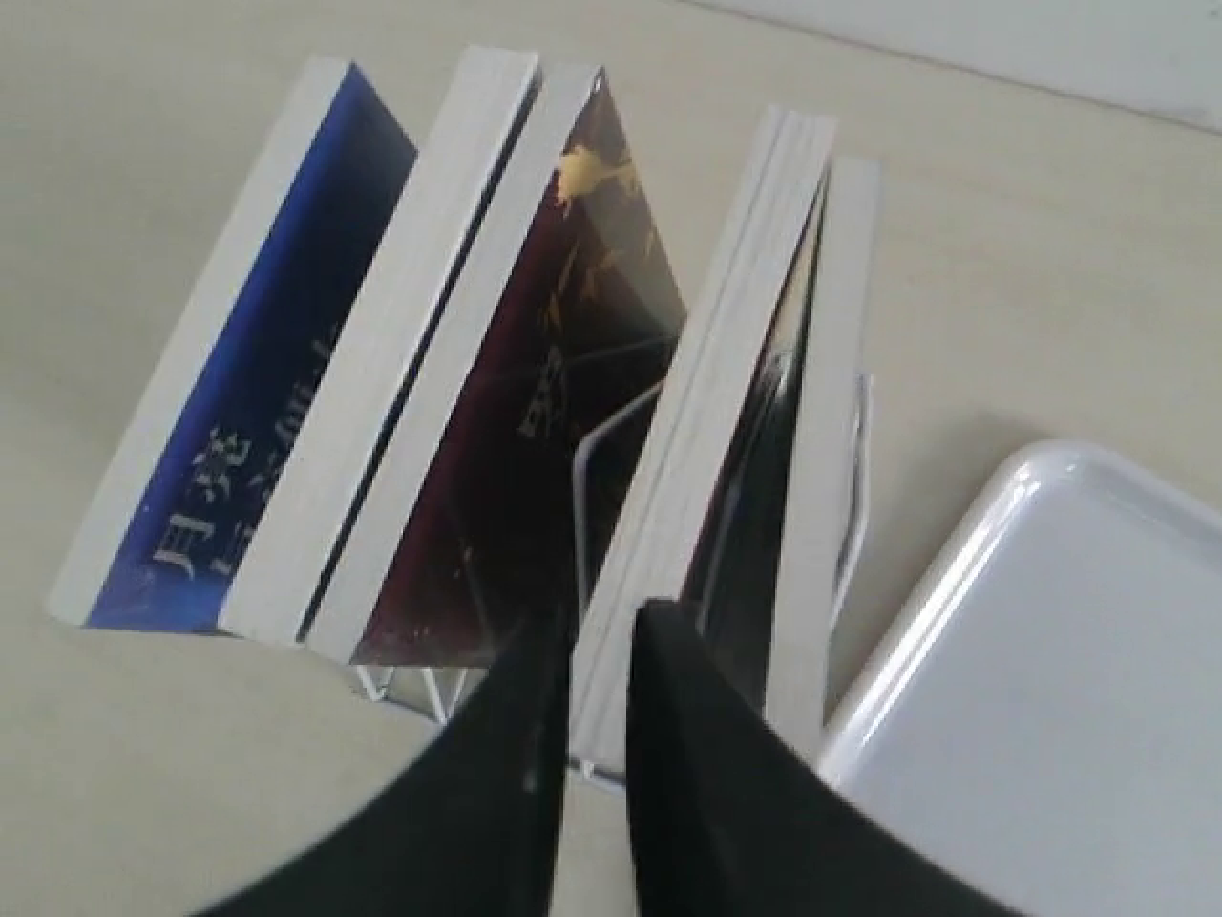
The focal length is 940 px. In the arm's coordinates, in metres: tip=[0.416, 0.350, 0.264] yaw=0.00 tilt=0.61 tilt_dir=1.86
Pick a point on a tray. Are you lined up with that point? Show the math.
Tray: pixel (1028, 726)
Going straight down, the gripper lands at: (721, 650)
Gap right in the image ≈ 0.112 m
Gap up in the image ≈ -0.025 m
Image right, in the arm's axes = (cos(yaw), sin(yaw)) = (cos(0.00), sin(0.00)) = (1.000, 0.000)
Image up, in the arm's axes = (-sin(yaw), cos(yaw)) = (0.000, 1.000)
Move = gap right · image right + gap up · image up = 0.112 · (1.000, 0.000) + (-0.025) · (0.000, 1.000) = (0.112, -0.025) m
Goal = tip + move = (0.416, 0.350) + (0.112, -0.025) = (0.528, 0.325) m
Length of the move = √(0.112² + (-0.025)²) = 0.115 m
Lined up (within 0.02 m)? 0.115 ≥ 0.02, so no
